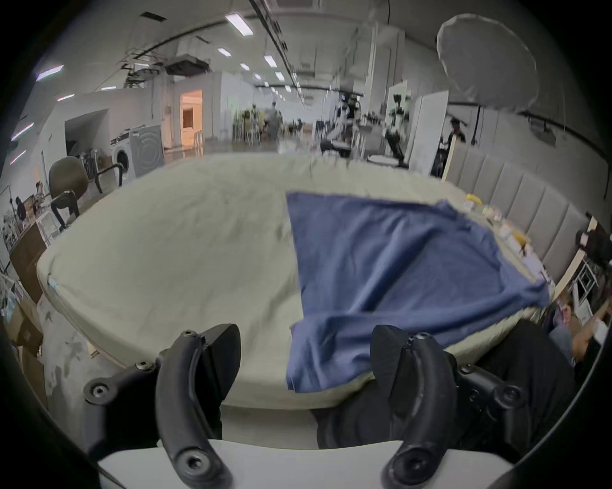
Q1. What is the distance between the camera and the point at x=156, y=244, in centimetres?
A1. Roughly 25.3 cm.

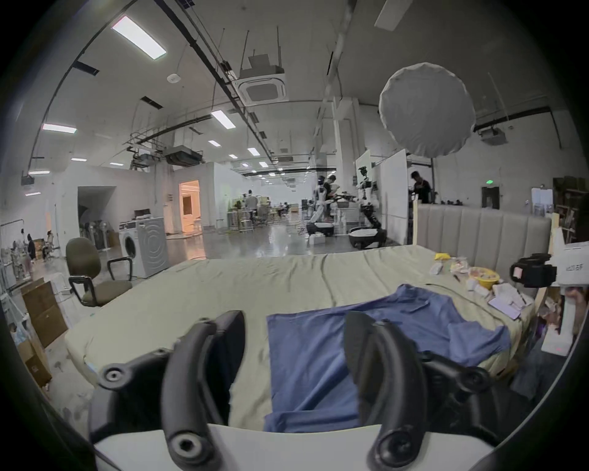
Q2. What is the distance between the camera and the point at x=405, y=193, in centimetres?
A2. Roughly 258.4 cm.

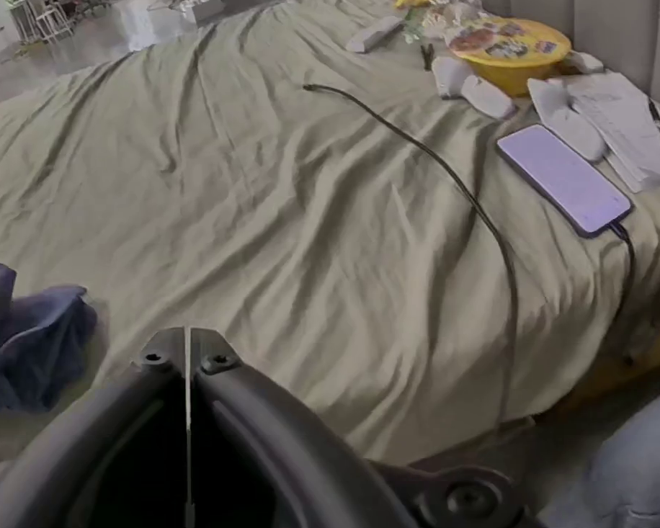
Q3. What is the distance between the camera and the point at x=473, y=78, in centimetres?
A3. Roughly 50.0 cm.

